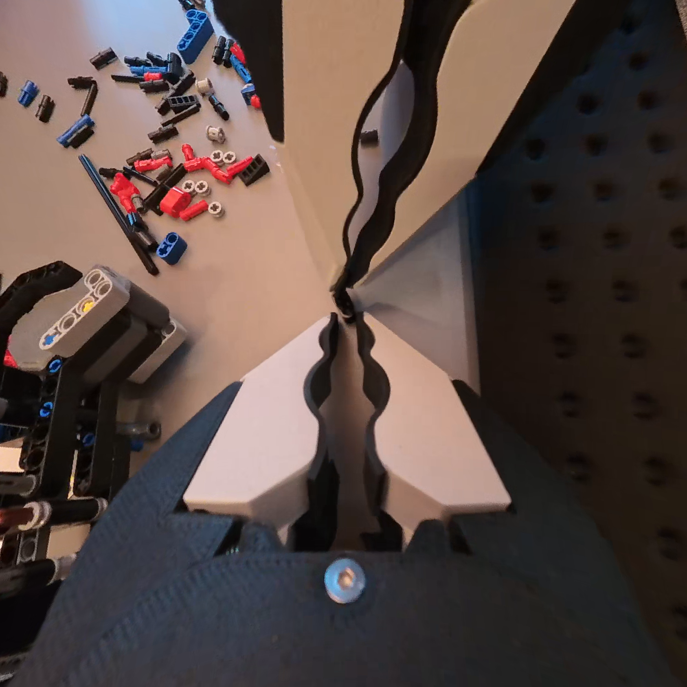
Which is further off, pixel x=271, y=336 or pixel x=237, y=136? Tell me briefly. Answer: Pixel x=237, y=136, by depth.
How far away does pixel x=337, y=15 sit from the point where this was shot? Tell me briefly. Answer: Close to 6.9 cm.
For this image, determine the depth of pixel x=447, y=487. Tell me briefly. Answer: It's roughly 6.5 cm from the lens.
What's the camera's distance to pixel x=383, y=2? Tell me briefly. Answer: Roughly 6.9 cm from the viewpoint.
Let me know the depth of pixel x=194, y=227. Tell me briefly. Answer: About 17.9 cm.
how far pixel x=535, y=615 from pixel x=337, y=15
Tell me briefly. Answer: That's roughly 11.1 cm.
